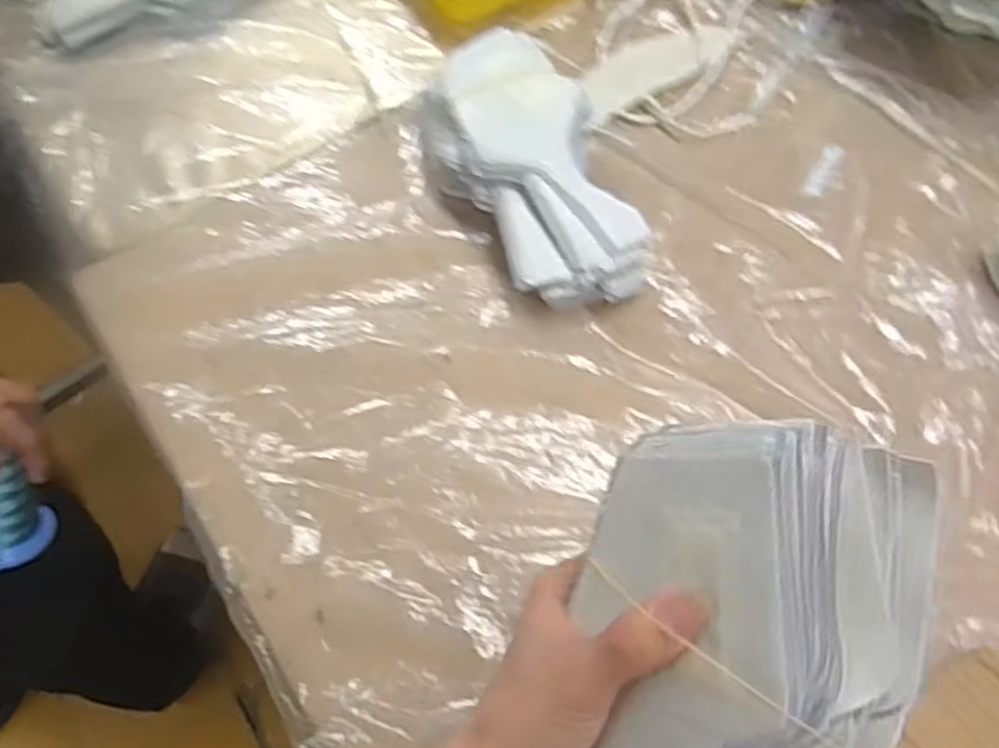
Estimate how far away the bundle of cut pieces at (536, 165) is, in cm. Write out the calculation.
Edges: (481, 34), (615, 302)
True span ~ 19.6 cm
Apparent span = sqrt((615 - 481)**2 + (302 - 34)**2) = 300 px
Focal length ~ 840 px
Distance from the camera = focal length * true span / apparent span = 840 * 19.6 / 300 = 54.9 cm
